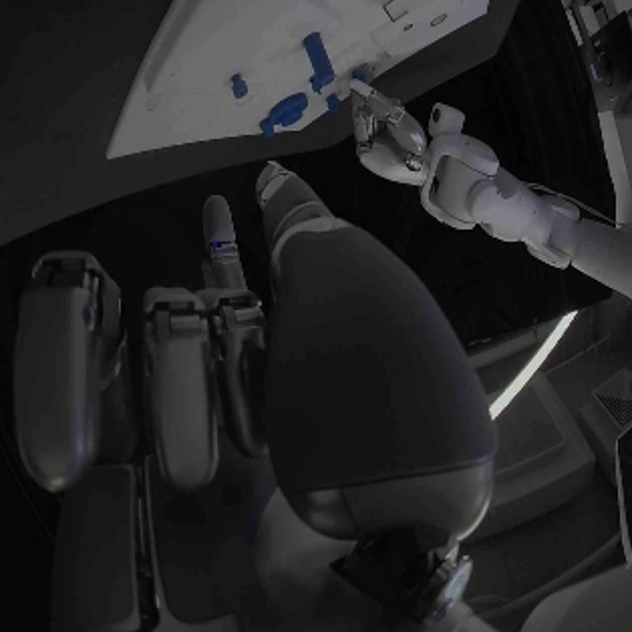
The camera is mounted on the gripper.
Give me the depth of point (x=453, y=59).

43.6 cm.

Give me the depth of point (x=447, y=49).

37.0 cm.

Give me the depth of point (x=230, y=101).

25.3 cm.

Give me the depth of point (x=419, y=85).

53.9 cm.

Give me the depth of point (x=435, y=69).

46.2 cm.

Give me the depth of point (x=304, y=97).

33.1 cm.

